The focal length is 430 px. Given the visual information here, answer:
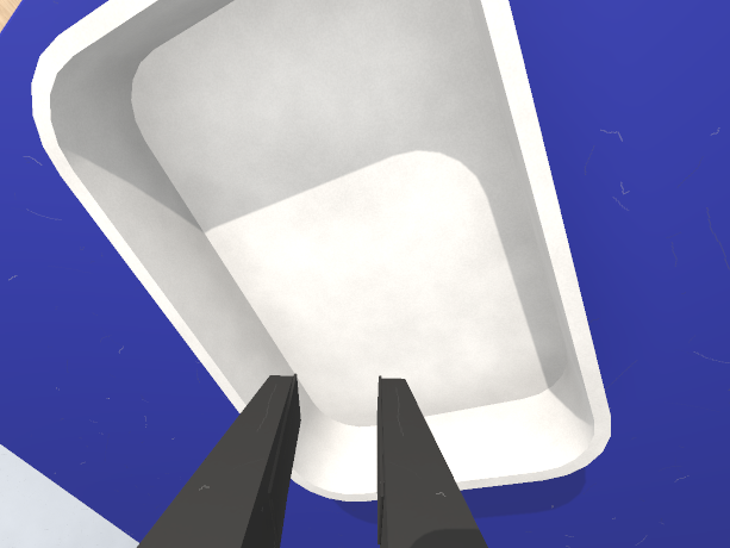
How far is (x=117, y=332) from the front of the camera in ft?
0.847

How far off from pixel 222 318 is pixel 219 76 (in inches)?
4.18

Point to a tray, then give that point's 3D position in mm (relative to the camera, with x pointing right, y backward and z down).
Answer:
(339, 212), at (-11, -193, -28)

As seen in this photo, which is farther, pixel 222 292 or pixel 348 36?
pixel 222 292

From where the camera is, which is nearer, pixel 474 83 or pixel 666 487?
pixel 474 83

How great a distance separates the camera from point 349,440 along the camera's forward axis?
0.833 ft

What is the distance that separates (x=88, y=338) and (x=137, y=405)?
0.058 metres

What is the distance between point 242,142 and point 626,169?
0.517ft

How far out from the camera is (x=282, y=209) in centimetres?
19.6

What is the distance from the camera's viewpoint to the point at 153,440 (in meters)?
0.308

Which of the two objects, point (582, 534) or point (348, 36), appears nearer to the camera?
point (348, 36)

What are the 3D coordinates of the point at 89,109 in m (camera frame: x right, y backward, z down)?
(-0.104, -0.160, -0.062)

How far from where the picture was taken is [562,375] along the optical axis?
0.219 m

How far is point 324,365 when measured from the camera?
9.50 inches

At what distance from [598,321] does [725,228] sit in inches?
2.44

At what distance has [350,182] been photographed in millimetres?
185

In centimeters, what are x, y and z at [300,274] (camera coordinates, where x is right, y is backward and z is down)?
(-3.2, -21.3, 0.0)

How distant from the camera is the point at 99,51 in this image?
14.0 centimetres
